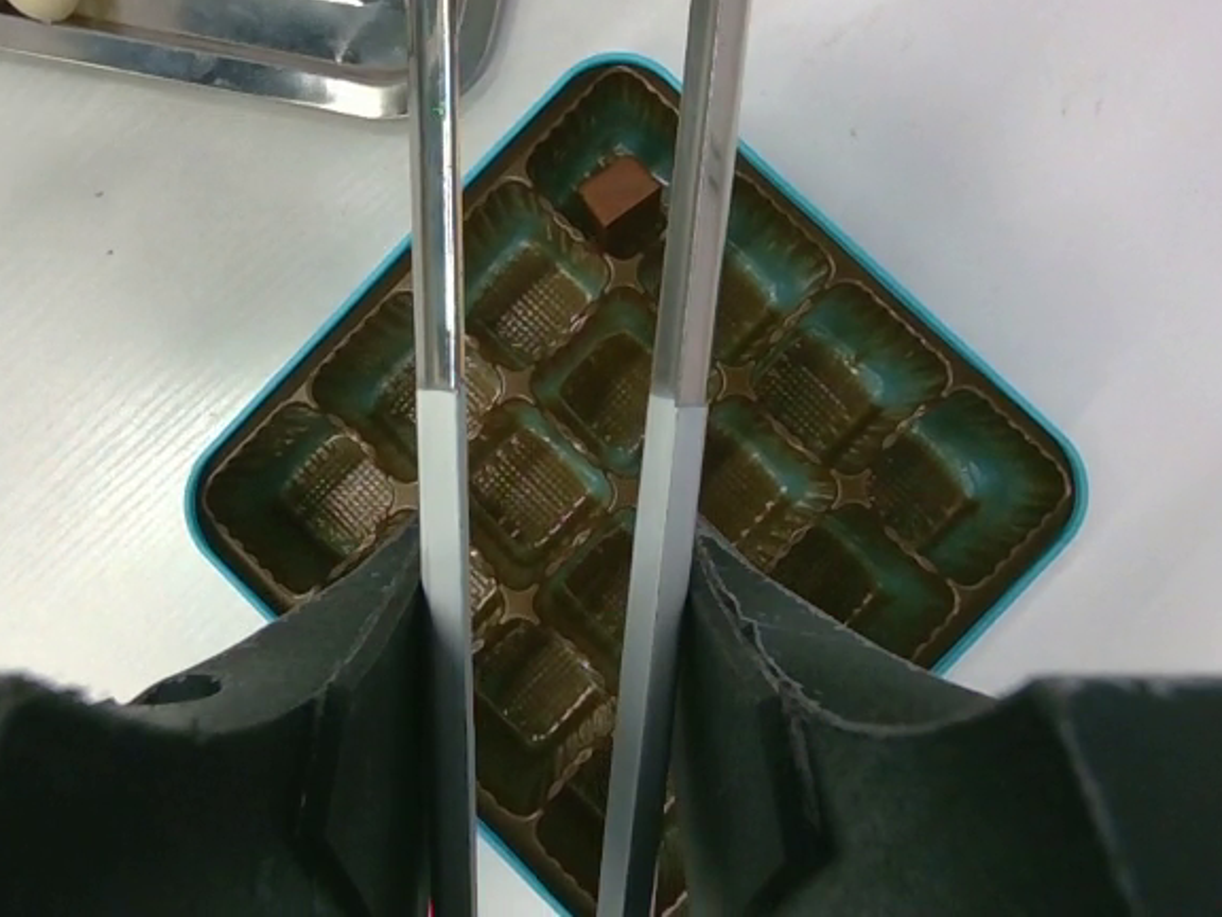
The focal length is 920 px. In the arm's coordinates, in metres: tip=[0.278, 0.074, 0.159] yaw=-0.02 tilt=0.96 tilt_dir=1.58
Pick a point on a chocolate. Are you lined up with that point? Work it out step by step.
Chocolate: at (624, 194)
Where the gripper would land if it went straight down: (575, 496)
Gap right in the image ~ 0.014 m
Gap up in the image ~ 0.087 m
Image right, in the arm's axes = (cos(yaw), sin(yaw)) = (cos(-0.02), sin(-0.02)) = (1.000, -0.020)
Image up, in the arm's axes = (-sin(yaw), cos(yaw)) = (0.020, 1.000)
Move = gap right * image right + gap up * image up = 0.014 * (1.000, -0.020) + 0.087 * (0.020, 1.000) = (0.016, 0.087) m
Target = tip + move = (0.278, 0.074) + (0.016, 0.087) = (0.294, 0.161) m
Distance to move = sqrt(0.016**2 + 0.087**2) = 0.088 m
Lined up (within 0.02 m)? 0.088 >= 0.02, so no
